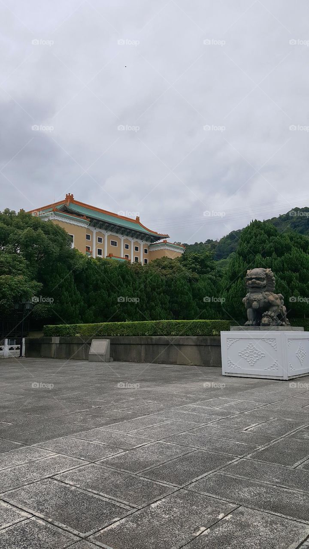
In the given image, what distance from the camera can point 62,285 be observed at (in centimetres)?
2383

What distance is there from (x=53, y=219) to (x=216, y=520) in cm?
4406

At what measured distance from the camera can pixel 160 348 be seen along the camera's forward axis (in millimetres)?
13102

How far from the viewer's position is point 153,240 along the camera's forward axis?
64.9 meters

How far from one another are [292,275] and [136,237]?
48.8m

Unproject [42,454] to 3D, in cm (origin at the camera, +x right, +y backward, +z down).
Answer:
(-96, -318, 154)

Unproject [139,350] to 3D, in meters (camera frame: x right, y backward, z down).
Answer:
(-0.55, -13.70, 2.79)

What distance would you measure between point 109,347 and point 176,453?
11394 mm

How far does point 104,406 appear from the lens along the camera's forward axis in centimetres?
529

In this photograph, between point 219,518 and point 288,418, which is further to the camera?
point 288,418

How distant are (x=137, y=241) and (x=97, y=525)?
2374 inches

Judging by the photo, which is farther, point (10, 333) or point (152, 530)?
point (10, 333)

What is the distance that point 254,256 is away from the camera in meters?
14.8

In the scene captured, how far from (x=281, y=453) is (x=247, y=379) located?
545 centimetres

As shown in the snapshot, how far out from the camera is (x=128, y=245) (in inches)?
2370

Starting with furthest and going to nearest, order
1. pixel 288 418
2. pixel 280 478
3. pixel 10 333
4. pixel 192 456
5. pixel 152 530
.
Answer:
pixel 10 333, pixel 288 418, pixel 192 456, pixel 280 478, pixel 152 530

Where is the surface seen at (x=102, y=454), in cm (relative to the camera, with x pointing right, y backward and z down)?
(-44, -317, 153)

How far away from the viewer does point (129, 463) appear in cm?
294

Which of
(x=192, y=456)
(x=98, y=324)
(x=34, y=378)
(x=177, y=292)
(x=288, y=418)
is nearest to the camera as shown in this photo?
(x=192, y=456)

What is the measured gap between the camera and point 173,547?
71.1 inches

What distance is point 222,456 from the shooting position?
3.13 meters

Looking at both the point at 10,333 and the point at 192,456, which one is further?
the point at 10,333

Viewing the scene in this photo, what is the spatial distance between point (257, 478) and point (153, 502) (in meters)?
0.83
